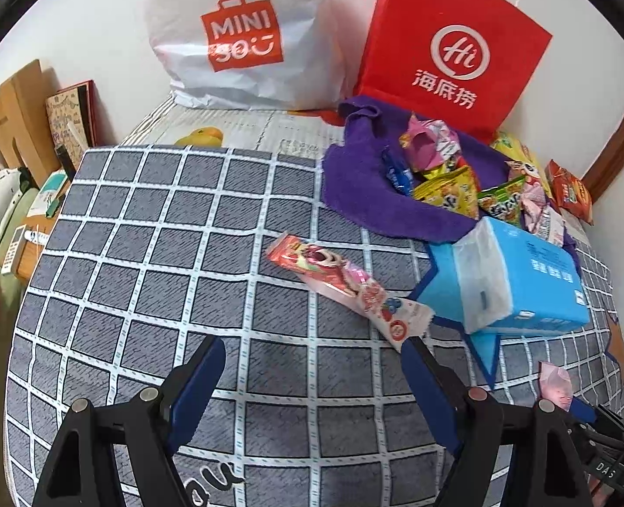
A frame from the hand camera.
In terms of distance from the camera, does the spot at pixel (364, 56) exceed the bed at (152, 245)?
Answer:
yes
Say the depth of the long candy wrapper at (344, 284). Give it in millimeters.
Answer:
173
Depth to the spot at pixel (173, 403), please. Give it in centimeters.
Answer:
6.3
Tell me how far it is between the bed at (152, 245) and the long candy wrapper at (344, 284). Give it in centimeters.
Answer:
14.7
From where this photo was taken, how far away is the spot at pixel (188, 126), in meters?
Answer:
0.276
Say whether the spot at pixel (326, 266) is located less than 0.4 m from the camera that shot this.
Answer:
yes
